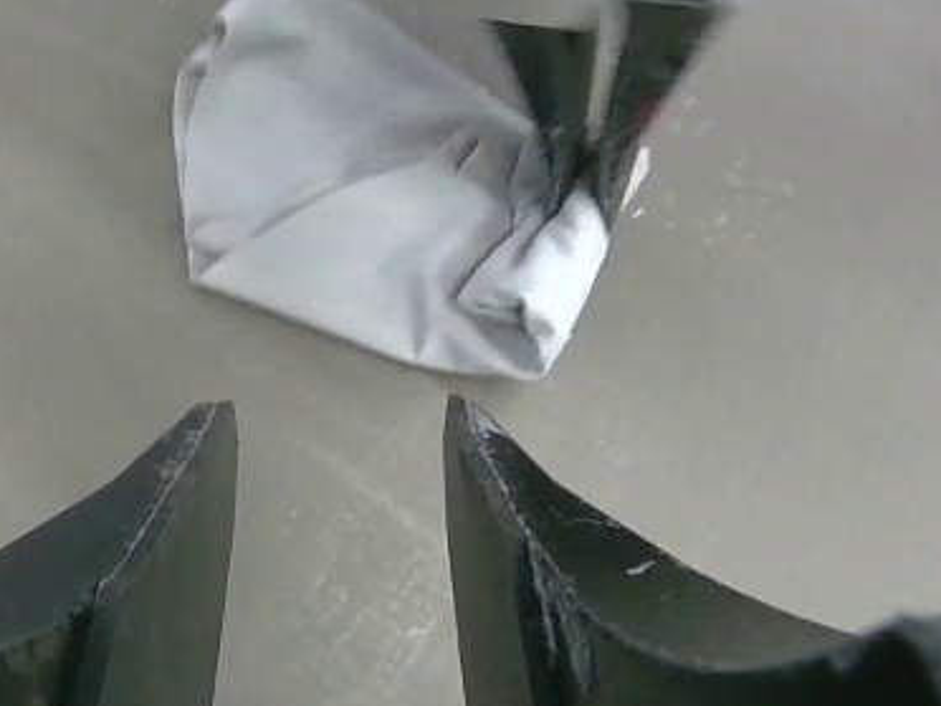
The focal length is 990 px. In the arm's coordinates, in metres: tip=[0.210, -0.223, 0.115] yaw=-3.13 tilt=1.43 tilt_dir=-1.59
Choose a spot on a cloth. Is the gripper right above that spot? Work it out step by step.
Cloth: at (362, 191)
Where the gripper would land: (267, 602)
Gap right in the image ~ 0.023 m
Gap up in the image ~ 0.122 m
Image right, in the arm's axes = (cos(yaw), sin(yaw)) = (cos(-3.13), sin(-3.13)) = (-1.000, -0.012)
Image up, in the arm's axes = (-sin(yaw), cos(yaw)) = (0.012, -1.000)
Move = gap right * image right + gap up * image up = 0.023 * (-1.000, -0.012) + 0.122 * (0.012, -1.000) = (-0.022, -0.122) m
Target = tip + move = (0.210, -0.223) + (-0.022, -0.122) = (0.188, -0.345) m
Distance to move = sqrt((-0.022)**2 + (-0.122)**2) = 0.124 m
Lined up (within 0.02 m)? 0.124 >= 0.02, so no
